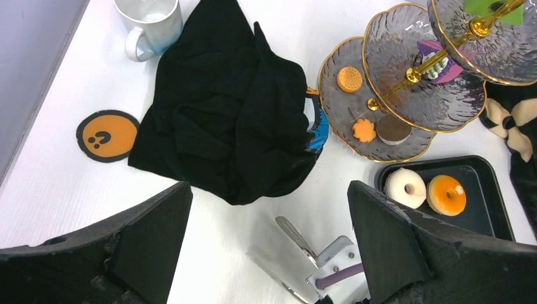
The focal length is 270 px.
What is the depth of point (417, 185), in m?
0.46
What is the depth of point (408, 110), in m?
0.36
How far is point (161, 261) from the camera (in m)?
0.11
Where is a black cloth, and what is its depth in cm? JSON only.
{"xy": [222, 139], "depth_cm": 39.5}
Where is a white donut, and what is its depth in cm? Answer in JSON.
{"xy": [405, 188], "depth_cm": 46.7}
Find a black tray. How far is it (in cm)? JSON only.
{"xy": [484, 218], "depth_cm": 50.1}
